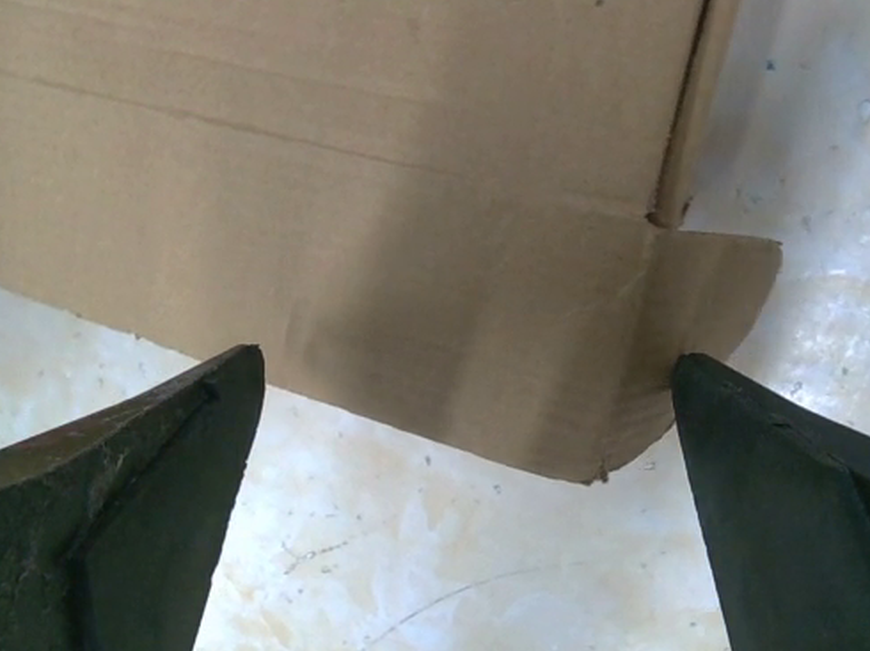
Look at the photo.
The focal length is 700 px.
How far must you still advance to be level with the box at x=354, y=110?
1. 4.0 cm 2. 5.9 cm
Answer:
1.
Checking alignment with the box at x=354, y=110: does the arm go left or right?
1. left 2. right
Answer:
1.
